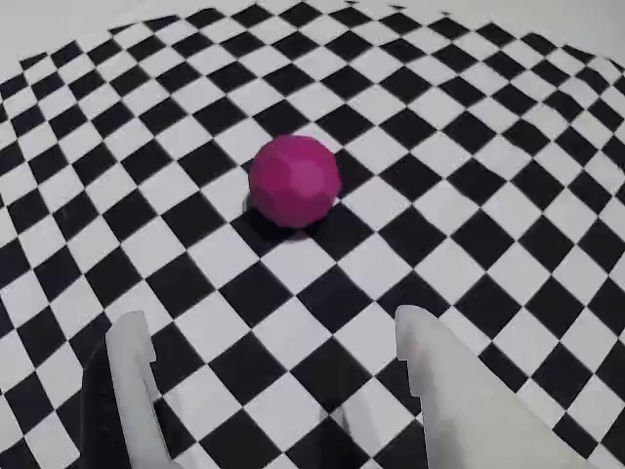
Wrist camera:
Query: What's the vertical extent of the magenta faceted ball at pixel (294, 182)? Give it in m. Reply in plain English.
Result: It's 0.031m tall.
